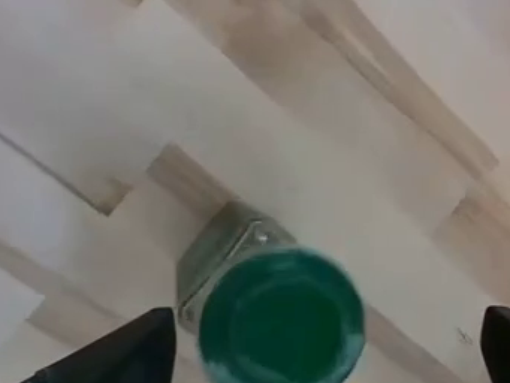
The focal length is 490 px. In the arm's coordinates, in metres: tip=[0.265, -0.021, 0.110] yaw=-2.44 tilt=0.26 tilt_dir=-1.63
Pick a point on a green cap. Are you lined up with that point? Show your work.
Green cap: pixel (278, 328)
Going straight down, the gripper lands at: (325, 311)
Gap right in the picture: about -0.012 m
Gap up in the picture: about -0.004 m
Picture right, in the arm's axes = (cos(yaw), sin(yaw)) = (cos(-2.44), sin(-2.44)) = (-0.764, -0.645)
Picture up, in the arm's axes = (-sin(yaw), cos(yaw)) = (0.645, -0.764)
Move = gap right * picture right + gap up * picture up = -0.012 * (-0.764, -0.645) + (-0.004) * (0.645, -0.764) = (0.007, 0.011) m
New position = tip + move = (0.265, -0.021) + (0.007, 0.011) = (0.272, -0.010) m
Length of the move = sqrt(0.007^2 + 0.011^2) = 0.013 m
Lined up (within 0.02 m)? 0.013 < 0.02, so yes
